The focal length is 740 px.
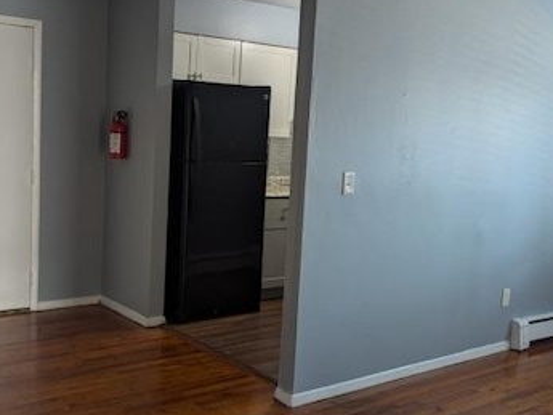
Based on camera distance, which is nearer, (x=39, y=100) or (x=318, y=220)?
(x=318, y=220)

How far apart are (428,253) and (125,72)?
2.37 m

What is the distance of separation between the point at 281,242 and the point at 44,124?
198 centimetres

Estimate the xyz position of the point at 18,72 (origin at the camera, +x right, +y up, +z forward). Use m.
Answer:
(-1.68, 0.88, 4.82)

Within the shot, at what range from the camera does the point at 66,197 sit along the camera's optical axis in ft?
16.8

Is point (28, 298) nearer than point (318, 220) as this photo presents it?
No

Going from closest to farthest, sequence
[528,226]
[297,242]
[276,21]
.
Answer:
1. [297,242]
2. [528,226]
3. [276,21]

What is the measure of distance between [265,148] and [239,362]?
1.64 m

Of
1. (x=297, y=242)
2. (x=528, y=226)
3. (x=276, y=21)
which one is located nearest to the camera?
(x=297, y=242)

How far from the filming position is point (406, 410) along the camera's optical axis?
11.9ft

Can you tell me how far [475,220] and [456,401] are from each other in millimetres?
1092

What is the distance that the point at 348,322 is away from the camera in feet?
12.4

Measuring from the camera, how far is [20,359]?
4.05m

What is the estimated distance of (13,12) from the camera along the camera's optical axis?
472 centimetres

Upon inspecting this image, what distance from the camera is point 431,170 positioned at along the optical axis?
13.2 ft

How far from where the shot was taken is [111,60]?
202 inches

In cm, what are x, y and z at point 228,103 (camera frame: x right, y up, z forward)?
(-32, 69, 493)

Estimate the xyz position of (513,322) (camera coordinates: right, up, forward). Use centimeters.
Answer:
(150, -73, 468)

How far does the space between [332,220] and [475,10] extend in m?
1.47

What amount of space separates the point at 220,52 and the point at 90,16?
0.92 m

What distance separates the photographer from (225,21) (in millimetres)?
5253

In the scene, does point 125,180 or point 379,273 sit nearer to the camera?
point 379,273

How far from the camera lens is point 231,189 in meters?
5.04
